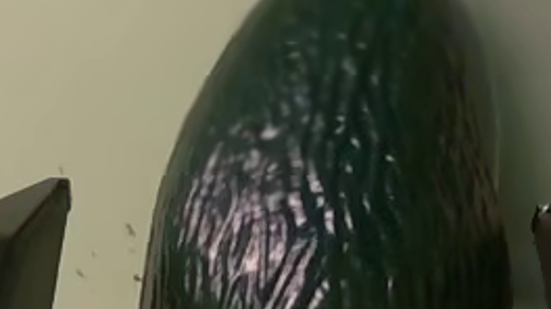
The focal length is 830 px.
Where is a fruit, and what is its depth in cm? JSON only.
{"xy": [328, 239], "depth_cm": 9.5}
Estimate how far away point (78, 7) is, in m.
0.170
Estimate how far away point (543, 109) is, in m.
0.144
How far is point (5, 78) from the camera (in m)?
0.179
